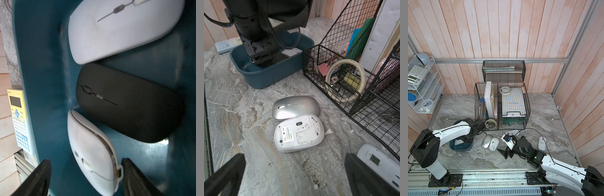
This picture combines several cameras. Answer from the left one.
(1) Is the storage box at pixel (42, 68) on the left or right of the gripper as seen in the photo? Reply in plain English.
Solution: Left!
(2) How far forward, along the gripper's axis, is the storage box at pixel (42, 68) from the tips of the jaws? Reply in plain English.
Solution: It's 8.3 centimeters.
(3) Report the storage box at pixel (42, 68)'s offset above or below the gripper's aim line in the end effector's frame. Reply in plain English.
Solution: I'd say 5.8 centimeters up.
